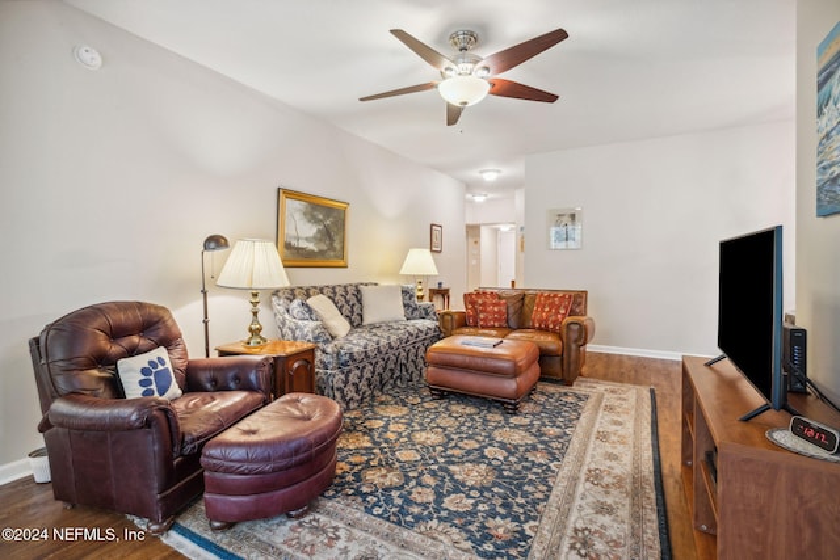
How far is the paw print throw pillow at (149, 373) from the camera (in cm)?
200.8
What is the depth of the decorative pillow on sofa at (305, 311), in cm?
323.0
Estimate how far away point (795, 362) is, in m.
1.487
